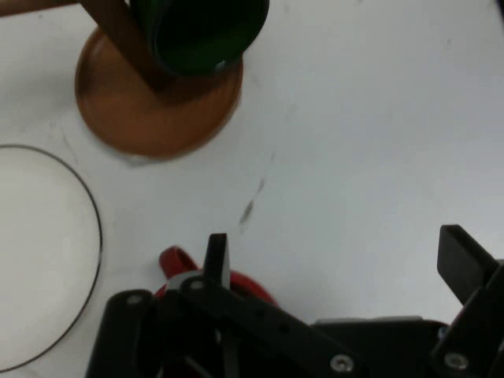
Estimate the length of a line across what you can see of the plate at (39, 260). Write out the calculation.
Physical size: about 16.2 cm
Opposite edges: (50, 154), (50, 347)
Apparent size = 347 - 154 = 193 px
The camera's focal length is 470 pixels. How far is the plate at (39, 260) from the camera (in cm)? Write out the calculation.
Distance from the camera = focal length * physical size / apparent size = 470 * 16.2 / 193 = 39.5 cm
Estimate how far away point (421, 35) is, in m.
0.406
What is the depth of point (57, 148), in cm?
42.6
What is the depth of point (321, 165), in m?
0.387
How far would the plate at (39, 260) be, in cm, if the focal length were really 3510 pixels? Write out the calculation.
Distance from the camera = focal length * physical size / apparent size = 3510 * 16.2 / 193 = 294.6 cm
